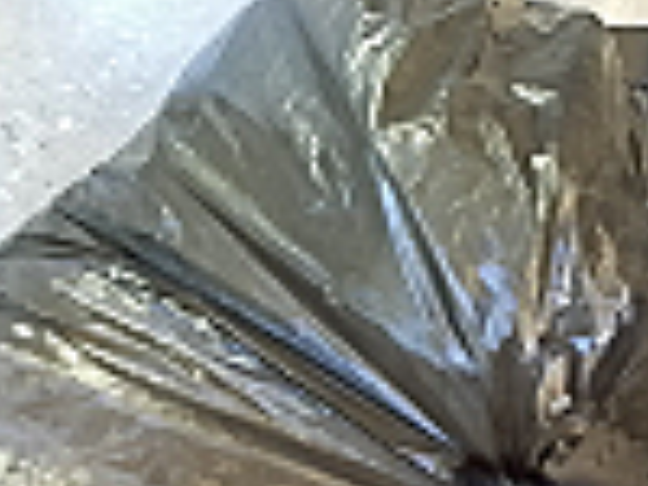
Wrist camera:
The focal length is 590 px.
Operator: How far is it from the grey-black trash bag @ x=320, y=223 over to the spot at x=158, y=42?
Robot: 0.634m
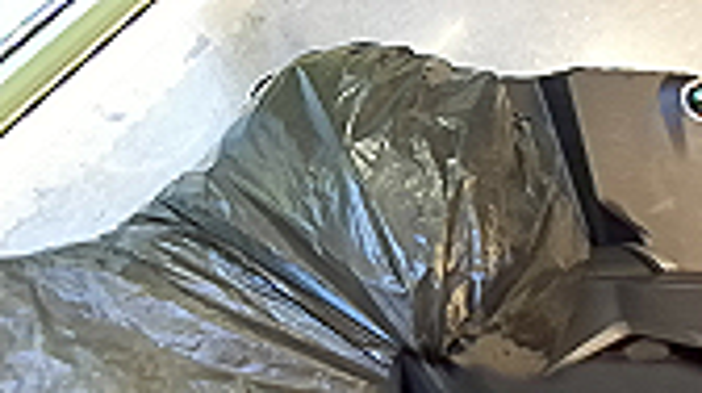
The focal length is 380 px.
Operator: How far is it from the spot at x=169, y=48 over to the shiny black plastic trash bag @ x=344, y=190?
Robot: 0.733m
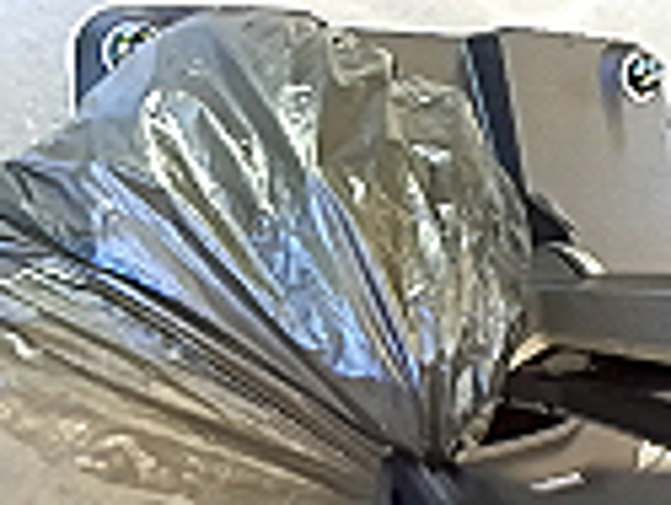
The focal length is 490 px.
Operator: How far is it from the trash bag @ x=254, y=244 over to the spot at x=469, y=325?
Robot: 0.087m
